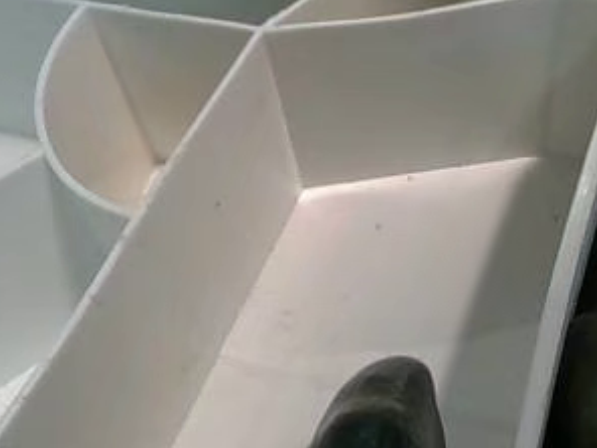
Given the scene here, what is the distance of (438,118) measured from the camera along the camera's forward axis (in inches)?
5.87

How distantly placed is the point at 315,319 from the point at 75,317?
0.132ft

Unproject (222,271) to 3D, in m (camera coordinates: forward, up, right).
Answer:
(0.139, -0.008, -0.012)

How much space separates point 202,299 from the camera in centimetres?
13.4

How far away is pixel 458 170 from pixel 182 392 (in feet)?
0.212

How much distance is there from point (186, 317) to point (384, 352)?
32mm

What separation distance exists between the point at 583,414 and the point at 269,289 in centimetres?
7.7

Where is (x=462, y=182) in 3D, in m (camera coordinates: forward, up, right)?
(0.151, 0.008, 0.031)

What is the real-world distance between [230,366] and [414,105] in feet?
0.185

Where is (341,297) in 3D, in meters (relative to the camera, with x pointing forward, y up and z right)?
(0.140, -0.013, 0.008)

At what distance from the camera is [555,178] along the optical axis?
0.468ft

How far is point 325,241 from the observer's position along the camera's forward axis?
150 millimetres

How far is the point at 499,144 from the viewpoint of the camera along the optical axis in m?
0.149

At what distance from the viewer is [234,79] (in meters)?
0.145

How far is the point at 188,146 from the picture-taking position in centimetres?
13.5

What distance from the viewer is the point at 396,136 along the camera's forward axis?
15.2 cm

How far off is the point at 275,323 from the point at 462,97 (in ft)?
0.171

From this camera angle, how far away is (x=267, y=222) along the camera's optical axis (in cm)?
14.9
